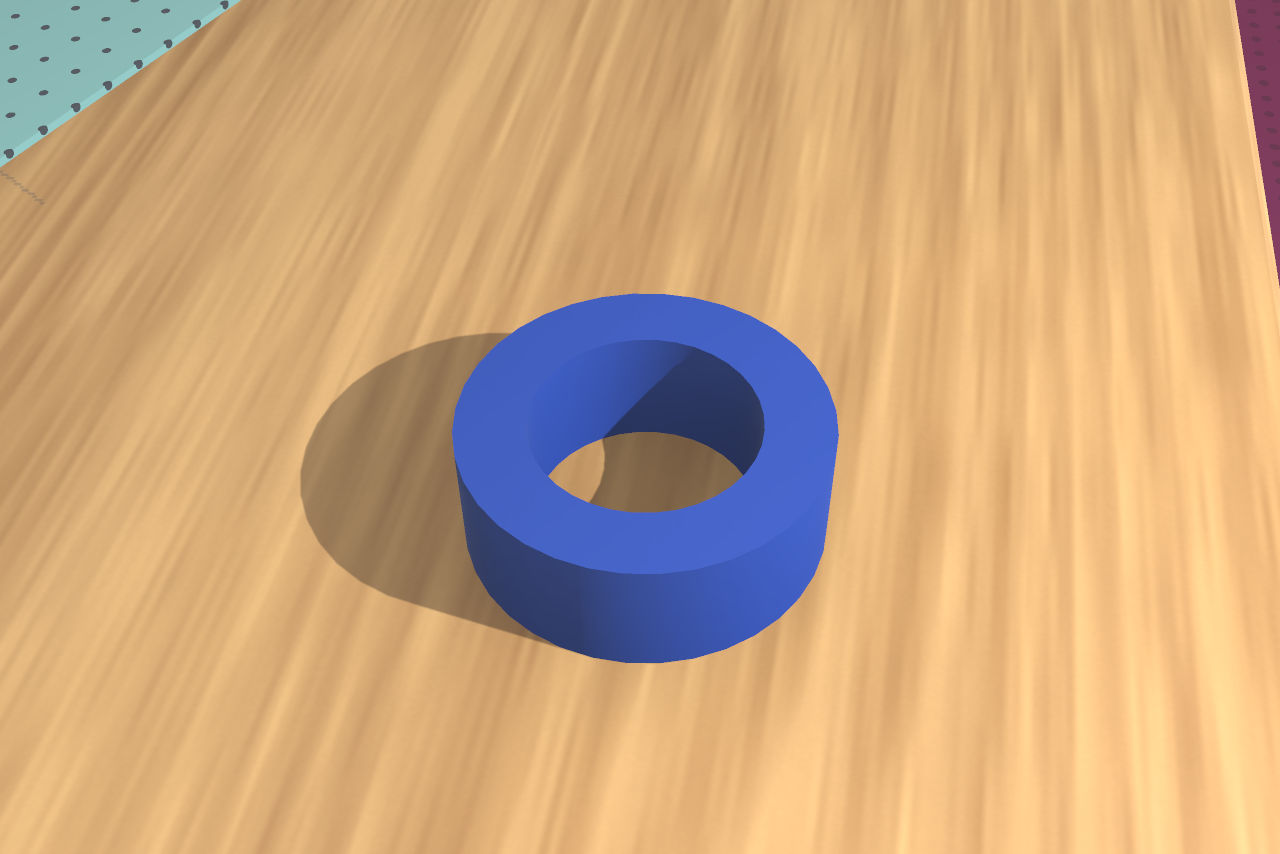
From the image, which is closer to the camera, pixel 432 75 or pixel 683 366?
pixel 683 366

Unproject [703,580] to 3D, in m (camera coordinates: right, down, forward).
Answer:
(0.008, 0.019, 0.187)

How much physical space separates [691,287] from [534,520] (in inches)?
2.83

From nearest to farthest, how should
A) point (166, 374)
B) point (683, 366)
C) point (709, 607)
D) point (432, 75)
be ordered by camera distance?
point (709, 607) < point (683, 366) < point (166, 374) < point (432, 75)

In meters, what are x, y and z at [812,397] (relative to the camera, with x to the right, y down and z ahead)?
(0.023, -0.004, 0.205)

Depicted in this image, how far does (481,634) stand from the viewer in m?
0.20

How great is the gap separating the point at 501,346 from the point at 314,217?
0.221 ft

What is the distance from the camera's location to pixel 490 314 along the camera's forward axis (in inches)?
9.67

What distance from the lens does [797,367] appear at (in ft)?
0.69

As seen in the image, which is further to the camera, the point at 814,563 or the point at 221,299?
the point at 221,299

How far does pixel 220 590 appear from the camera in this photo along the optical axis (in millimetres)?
207

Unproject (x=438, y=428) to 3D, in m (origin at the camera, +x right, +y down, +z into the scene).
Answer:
(-0.030, 0.000, 0.228)

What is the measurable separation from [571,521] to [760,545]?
0.079 feet

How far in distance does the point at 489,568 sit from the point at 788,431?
0.144 feet

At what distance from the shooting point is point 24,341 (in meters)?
0.24

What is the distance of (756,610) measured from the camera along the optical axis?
198 mm

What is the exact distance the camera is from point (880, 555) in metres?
0.21

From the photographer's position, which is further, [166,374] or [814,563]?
[166,374]

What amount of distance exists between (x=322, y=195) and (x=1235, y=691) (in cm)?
16.9

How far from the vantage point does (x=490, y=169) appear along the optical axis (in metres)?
0.27

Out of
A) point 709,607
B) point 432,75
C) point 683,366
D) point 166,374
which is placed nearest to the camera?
point 709,607

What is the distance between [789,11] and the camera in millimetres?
308

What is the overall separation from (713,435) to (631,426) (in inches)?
0.50
